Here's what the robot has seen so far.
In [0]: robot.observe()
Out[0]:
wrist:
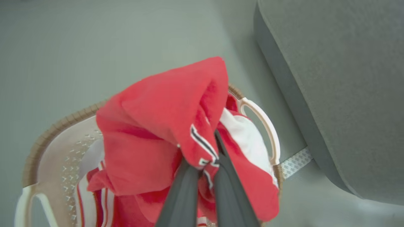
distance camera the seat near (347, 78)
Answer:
approx. 253 millimetres
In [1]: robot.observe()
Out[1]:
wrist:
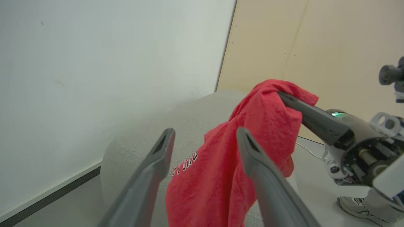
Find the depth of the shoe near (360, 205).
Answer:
approx. 710 millimetres
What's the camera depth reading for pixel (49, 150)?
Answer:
approx. 487 millimetres
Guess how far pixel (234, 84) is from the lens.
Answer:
approx. 1586 millimetres
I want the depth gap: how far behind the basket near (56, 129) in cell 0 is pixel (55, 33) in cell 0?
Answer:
approx. 161 millimetres
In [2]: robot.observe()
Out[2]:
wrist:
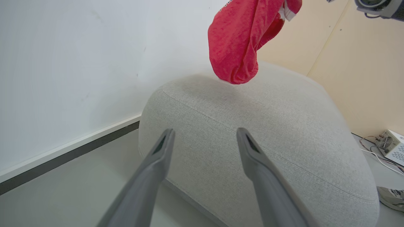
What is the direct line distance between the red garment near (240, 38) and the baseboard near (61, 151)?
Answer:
approx. 582 millimetres
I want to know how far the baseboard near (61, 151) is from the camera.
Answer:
approx. 451 millimetres
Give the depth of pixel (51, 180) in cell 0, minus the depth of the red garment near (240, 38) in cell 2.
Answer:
-103 millimetres
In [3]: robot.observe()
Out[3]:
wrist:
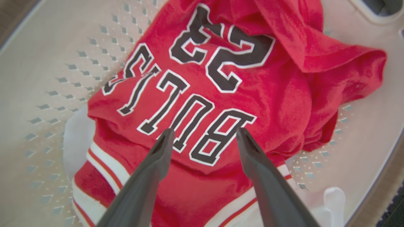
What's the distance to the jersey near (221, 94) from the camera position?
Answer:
approx. 144 millimetres
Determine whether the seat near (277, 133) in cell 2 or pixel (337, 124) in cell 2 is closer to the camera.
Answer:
the seat near (277, 133) in cell 2
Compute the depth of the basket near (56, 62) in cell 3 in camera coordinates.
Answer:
approx. 103 millimetres
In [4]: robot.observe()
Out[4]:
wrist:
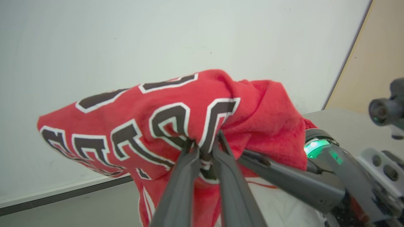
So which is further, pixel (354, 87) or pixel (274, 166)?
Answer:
pixel (354, 87)
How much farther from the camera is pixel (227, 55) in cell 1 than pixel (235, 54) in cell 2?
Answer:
1209 millimetres
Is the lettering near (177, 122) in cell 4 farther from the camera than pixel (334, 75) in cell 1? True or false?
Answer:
false
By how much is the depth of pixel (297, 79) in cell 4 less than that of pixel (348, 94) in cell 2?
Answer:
201 millimetres
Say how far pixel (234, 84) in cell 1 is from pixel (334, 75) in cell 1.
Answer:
approx. 858 millimetres
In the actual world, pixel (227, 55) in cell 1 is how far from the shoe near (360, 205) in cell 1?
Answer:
approx. 1423 millimetres
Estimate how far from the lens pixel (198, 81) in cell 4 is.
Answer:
approx. 93 millimetres
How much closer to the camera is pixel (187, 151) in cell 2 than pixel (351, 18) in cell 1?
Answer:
774 millimetres
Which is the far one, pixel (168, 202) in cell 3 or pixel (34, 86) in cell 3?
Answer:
pixel (168, 202) in cell 3
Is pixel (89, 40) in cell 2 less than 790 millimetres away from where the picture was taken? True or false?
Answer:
true
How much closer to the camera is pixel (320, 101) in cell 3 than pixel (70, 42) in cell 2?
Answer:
227 millimetres
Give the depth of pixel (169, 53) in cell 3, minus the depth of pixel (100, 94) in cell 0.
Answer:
-173 millimetres
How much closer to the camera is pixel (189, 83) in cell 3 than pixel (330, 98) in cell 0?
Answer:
140 millimetres
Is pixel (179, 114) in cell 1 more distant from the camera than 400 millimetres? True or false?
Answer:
true
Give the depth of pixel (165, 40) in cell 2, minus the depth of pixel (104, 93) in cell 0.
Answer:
275 millimetres
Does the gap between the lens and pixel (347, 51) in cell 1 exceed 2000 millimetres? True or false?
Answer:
false
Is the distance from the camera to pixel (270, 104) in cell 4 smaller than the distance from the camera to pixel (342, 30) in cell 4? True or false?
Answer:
true
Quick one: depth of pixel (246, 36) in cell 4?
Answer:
approx. 705 millimetres
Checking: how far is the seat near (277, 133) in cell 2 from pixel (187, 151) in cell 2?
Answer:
approx. 190 millimetres
